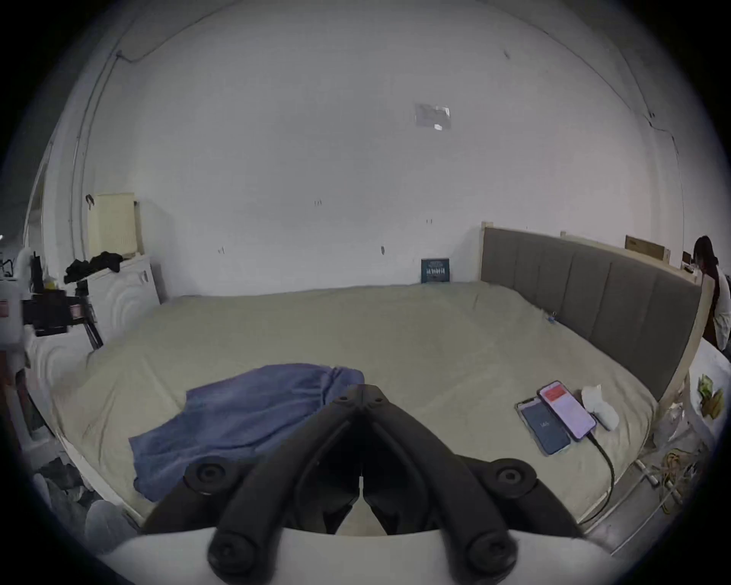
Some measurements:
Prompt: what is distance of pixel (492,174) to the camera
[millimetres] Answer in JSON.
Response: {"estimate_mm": 1101}

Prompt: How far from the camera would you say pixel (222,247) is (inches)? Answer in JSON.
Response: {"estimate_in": 44.8}

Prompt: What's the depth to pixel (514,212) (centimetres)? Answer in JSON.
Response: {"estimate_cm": 117.3}

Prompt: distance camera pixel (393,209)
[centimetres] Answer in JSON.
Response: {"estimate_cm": 114.6}

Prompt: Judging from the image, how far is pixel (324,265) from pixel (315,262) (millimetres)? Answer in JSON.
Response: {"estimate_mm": 57}

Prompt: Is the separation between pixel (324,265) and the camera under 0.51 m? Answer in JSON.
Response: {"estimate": false}

